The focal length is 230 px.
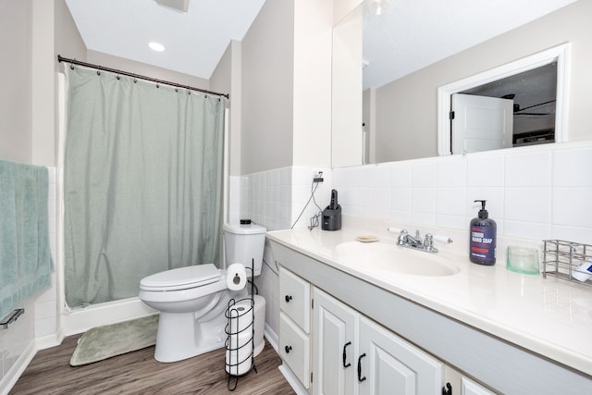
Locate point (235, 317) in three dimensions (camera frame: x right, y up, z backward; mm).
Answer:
(-324, -643, -1223)

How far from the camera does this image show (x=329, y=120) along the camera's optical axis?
1.52 meters

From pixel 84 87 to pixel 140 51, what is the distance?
825 mm

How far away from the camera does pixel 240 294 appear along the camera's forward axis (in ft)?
5.11

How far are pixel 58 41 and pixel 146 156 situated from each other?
88 centimetres

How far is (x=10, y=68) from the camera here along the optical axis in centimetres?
119

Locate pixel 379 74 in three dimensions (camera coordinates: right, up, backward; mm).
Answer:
(482, 709, -1316)

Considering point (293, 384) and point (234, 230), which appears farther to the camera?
point (234, 230)

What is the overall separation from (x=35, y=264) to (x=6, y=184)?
500mm

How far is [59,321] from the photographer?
154 centimetres

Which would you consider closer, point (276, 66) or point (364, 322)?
point (364, 322)

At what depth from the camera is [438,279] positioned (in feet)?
2.02

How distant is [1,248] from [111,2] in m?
1.74

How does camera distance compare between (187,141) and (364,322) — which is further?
(187,141)

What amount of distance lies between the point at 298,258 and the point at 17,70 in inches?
72.0

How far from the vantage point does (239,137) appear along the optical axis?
2121 millimetres

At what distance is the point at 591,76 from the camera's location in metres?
0.65

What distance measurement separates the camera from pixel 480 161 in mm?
839

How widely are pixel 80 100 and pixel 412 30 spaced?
85.5 inches

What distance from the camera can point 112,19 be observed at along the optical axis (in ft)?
5.90

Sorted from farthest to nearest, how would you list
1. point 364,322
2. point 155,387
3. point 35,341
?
point 35,341 → point 155,387 → point 364,322

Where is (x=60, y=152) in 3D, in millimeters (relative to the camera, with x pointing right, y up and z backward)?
(-1614, 311, -1566)

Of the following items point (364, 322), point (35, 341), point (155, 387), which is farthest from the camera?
point (35, 341)
